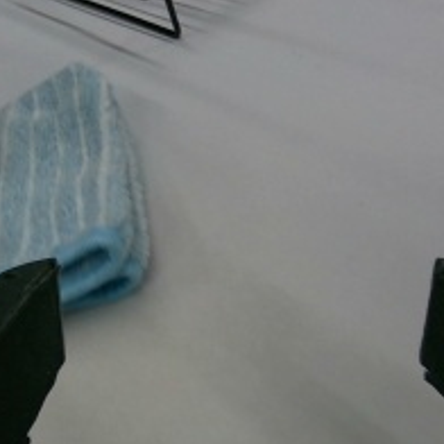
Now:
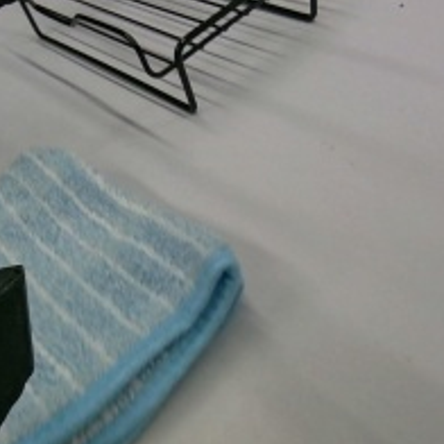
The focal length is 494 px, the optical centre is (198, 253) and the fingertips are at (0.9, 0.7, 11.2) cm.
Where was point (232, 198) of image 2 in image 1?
[210, 98]
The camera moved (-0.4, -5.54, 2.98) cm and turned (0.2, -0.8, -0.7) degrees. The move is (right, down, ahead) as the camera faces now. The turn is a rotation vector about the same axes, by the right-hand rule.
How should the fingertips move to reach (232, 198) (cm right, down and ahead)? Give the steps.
Same point in image 1: (210, 98)
Lens distortion: small
With the camera's turn undone = (210, 98) rotated by (-0.2, 0.8, 0.7) degrees = (219, 100)
Parallax in y = 100 - 198 = -98 px
Pixels from centre = 100 - 253 = -153 px
Depth = (focal length · move down - pixels from centre · move ahead) / parallax = (494 · (-5.54) - (-153) · 2.98) / (-98) = (-2736.76 - (-455.94)) / (-98) = -2280.82 / (-98) = 23.3 cm
Right of the camera = (x - centre x) · depth / focal length = (232 - 198) · 23.3 / 494 = 1.6 cm
Down from the camera = (y - centre y) · depth / focal length = (198 - 253) · 23.3 / 494 = -2.6 cm
Offset = (right, down, depth) - fingertips = (1.6, -2.6, 23.3) - (0.9, 0.7, 11.2) = (0.7, -3.3, 12.1) cm
Between the fingers? no
